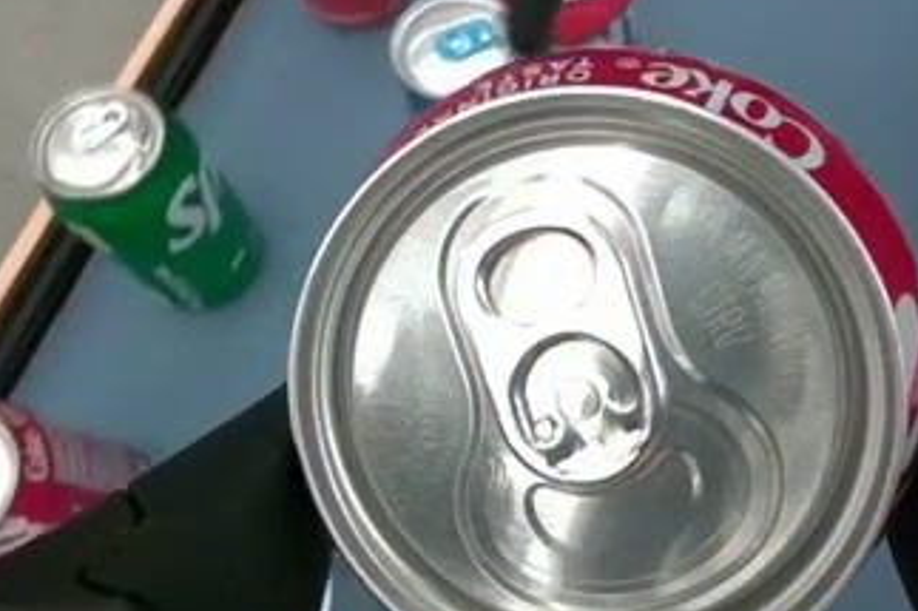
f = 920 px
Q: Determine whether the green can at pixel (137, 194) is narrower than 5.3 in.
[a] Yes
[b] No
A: a
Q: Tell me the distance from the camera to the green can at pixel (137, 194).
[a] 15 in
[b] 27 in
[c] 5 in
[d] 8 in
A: a
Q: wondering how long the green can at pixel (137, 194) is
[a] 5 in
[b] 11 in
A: a
